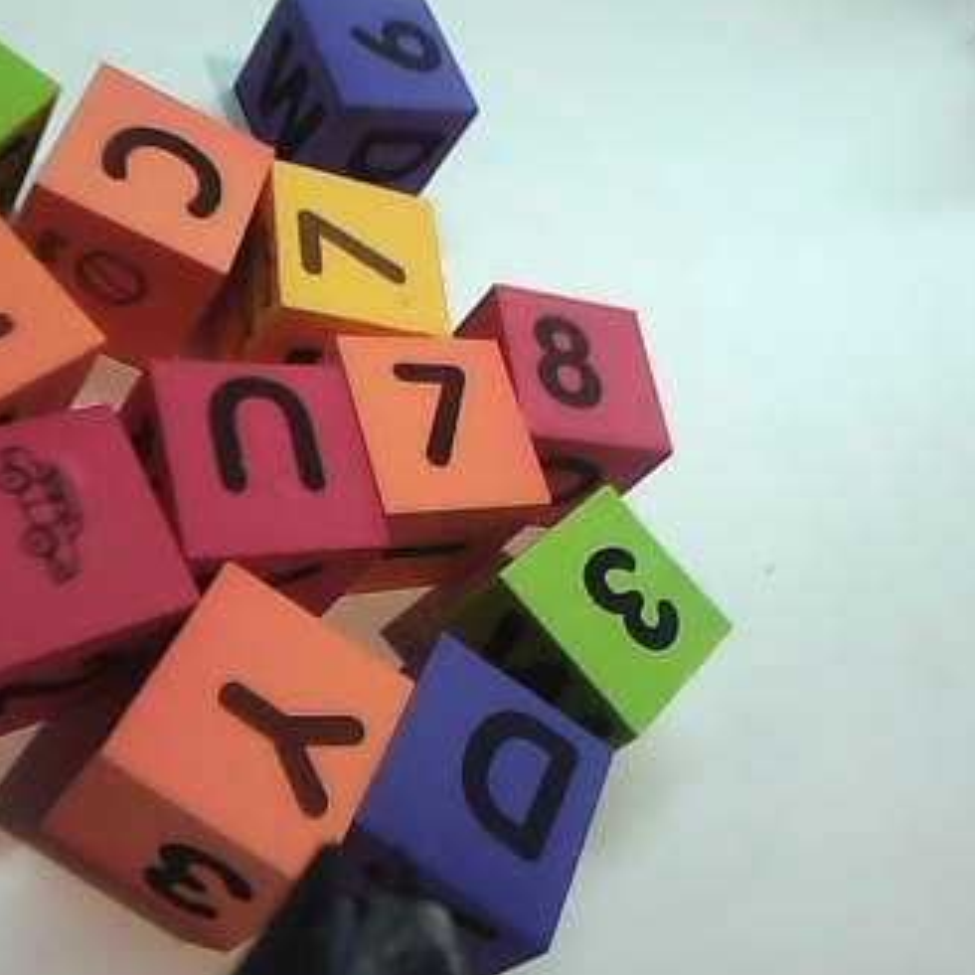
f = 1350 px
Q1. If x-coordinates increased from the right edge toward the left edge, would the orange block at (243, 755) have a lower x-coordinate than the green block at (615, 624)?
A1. no

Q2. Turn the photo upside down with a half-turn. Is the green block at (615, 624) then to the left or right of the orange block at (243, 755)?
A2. left

